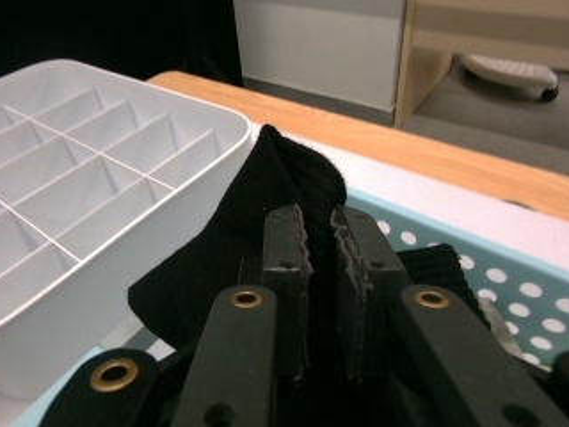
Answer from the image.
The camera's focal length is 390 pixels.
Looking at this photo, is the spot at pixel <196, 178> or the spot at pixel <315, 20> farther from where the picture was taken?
the spot at pixel <315, 20>

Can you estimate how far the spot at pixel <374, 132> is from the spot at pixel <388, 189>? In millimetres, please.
125 millimetres

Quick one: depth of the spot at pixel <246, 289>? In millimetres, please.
73 millimetres

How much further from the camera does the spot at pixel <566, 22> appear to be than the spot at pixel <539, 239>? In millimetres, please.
762 millimetres

